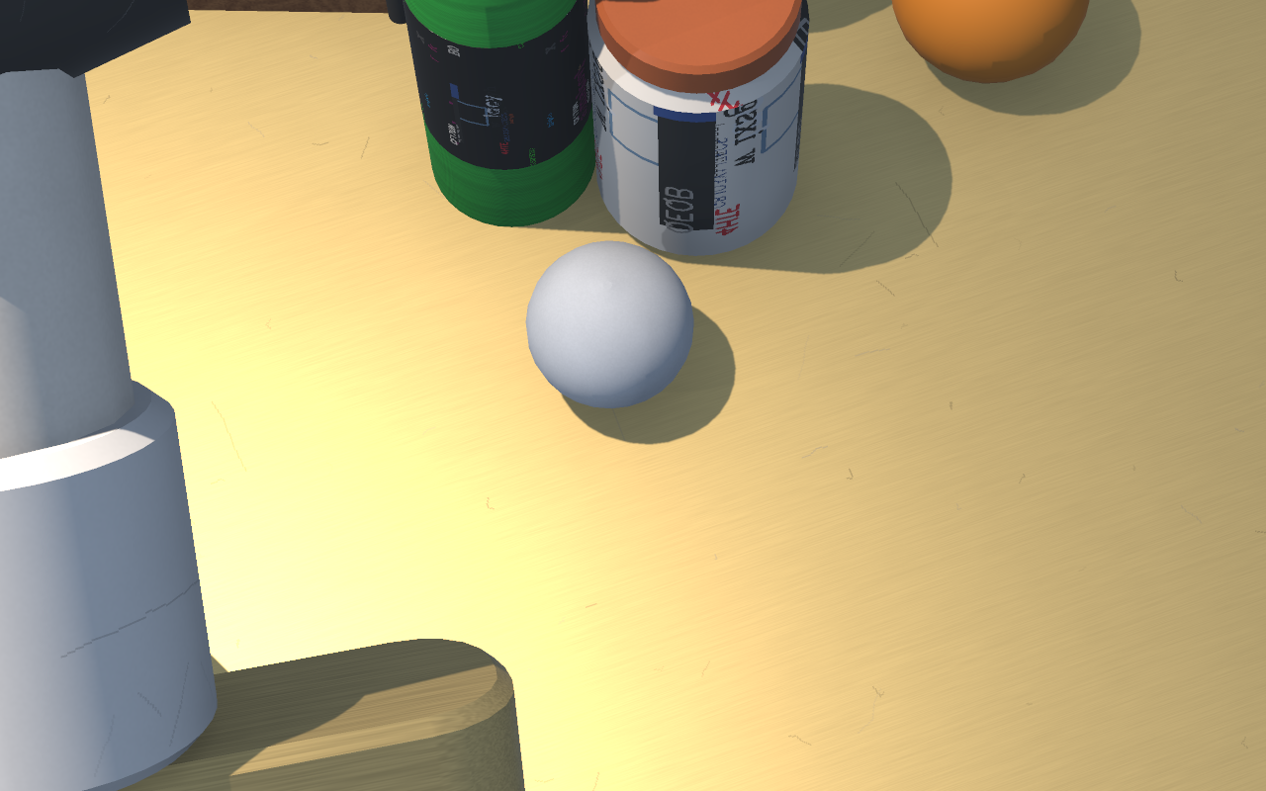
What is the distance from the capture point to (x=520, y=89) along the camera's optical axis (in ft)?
2.74

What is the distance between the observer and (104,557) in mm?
361

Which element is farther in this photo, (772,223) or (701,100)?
(772,223)

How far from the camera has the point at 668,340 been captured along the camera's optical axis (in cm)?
84.6

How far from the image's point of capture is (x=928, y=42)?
90.5 cm

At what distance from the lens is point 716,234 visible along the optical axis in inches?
35.03

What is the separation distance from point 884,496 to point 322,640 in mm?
195

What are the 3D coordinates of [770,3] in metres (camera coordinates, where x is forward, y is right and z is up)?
(0.811, 0.044, 0.124)

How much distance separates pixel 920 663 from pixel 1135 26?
265 mm

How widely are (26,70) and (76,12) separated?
0.037 feet

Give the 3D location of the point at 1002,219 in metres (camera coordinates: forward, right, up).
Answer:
(0.913, 0.132, 0.063)

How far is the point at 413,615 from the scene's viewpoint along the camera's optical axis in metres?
0.85

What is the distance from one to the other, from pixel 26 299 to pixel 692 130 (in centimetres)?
49.1

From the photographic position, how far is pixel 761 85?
81.9 cm

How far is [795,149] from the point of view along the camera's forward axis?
88.2 cm

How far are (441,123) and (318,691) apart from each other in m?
0.49

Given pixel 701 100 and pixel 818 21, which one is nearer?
pixel 701 100

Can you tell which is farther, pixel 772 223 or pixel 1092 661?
pixel 772 223

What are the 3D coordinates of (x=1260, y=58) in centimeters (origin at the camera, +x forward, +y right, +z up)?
(94.0, 23.1, 12.4)

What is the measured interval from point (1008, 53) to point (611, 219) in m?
0.15

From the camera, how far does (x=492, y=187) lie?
891 millimetres
